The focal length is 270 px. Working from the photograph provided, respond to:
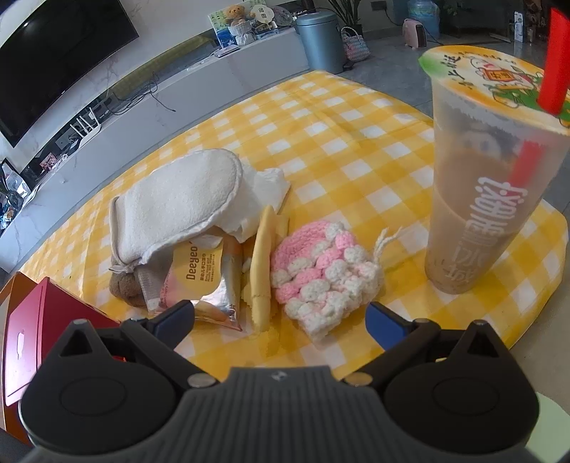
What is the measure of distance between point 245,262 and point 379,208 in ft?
0.472

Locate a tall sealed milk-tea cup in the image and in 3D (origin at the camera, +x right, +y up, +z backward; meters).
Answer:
[488, 199], at (0.095, 0.018, -0.094)

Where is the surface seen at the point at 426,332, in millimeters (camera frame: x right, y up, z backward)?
(49, -31, -77)

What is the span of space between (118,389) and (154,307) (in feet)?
0.672

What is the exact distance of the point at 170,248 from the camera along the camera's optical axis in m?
0.225

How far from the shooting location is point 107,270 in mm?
331

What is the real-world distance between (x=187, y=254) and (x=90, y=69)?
5.606 ft

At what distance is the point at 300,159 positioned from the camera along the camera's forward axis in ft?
1.102

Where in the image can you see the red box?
[36, 338]

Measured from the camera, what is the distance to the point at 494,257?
0.131 metres

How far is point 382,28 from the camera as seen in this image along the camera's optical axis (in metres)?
1.590

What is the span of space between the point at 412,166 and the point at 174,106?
1.508 meters

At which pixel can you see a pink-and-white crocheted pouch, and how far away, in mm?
(321, 274), 209 mm

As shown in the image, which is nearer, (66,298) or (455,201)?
(455,201)

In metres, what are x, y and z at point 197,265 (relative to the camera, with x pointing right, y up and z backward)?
(-0.074, -0.023, -0.227)

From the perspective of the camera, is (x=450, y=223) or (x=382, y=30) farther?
(x=382, y=30)

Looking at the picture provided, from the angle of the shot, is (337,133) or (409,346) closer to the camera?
(409,346)

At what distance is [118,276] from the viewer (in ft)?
0.796

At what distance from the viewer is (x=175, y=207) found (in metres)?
0.224

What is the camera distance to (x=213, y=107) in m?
1.458
